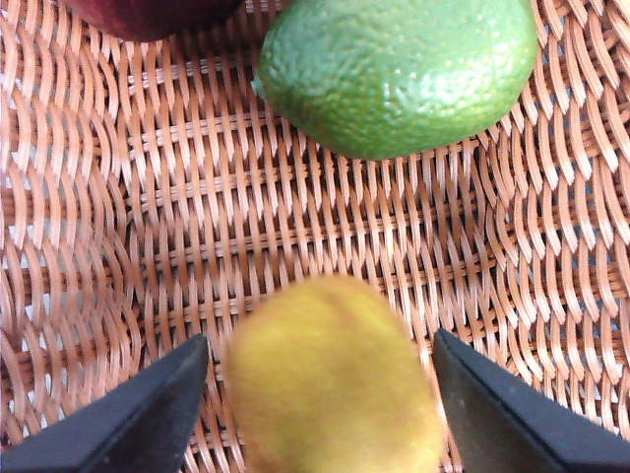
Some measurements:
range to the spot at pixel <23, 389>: 11.4cm.
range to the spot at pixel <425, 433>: 11.7cm.
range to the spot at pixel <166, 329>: 15.9cm.
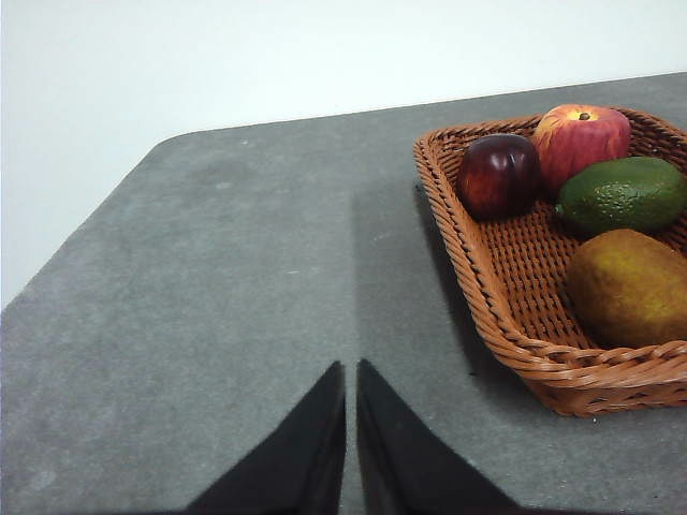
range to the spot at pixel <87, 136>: 71.8cm.
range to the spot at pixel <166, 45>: 65.6cm.
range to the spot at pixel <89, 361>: 31.7cm.
